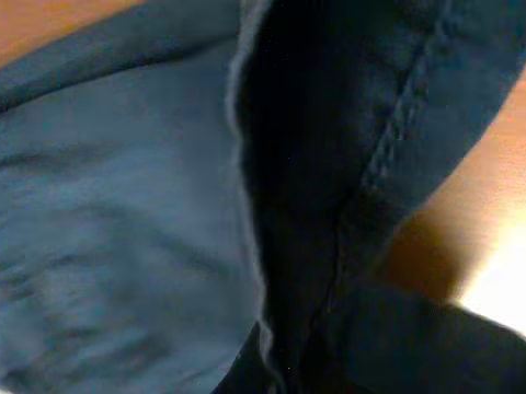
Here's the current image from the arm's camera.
Would you say the navy garment at pixel column 192, row 162 is less than 300 millimetres from the gripper's fingertips? Yes
